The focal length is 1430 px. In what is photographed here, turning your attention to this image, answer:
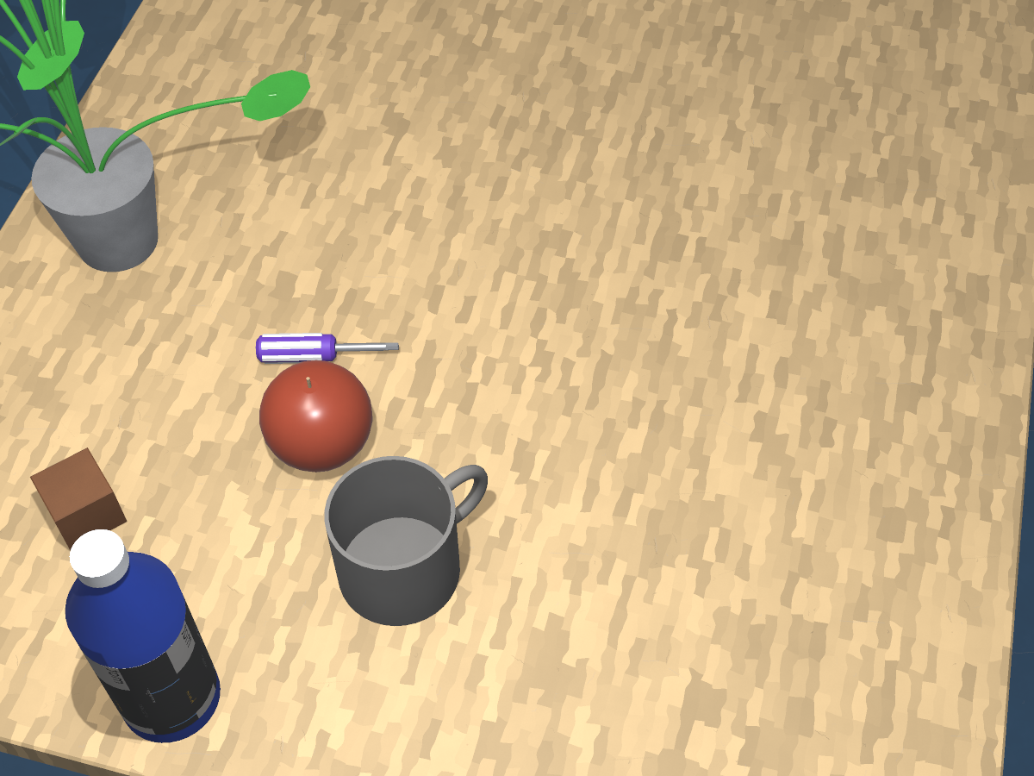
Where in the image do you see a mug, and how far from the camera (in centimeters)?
[395,532], 102.8 centimeters

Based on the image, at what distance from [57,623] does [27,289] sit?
307mm

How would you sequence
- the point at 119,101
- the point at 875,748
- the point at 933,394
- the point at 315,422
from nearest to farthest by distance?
1. the point at 875,748
2. the point at 315,422
3. the point at 933,394
4. the point at 119,101

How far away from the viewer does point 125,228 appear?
1125mm

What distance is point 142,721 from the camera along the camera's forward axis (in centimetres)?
91.3

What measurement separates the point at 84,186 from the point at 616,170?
44.1 cm

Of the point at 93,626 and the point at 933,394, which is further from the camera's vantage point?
the point at 933,394

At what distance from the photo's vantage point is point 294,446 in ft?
3.318

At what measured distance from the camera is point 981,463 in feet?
3.491

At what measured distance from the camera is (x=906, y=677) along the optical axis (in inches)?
38.10

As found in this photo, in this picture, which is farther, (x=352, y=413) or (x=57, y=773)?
(x=57, y=773)

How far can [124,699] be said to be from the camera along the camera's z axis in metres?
0.887

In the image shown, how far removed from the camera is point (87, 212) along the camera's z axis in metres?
1.096

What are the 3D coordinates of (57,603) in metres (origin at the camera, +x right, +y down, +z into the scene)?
(-0.322, 0.151, 1.001)

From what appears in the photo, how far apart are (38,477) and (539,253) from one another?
433 mm

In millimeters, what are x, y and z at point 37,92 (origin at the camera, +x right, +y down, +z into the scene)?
(-736, -453, 2194)

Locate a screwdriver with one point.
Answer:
[308,347]

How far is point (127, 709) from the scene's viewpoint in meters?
0.901

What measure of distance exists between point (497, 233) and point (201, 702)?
467 millimetres
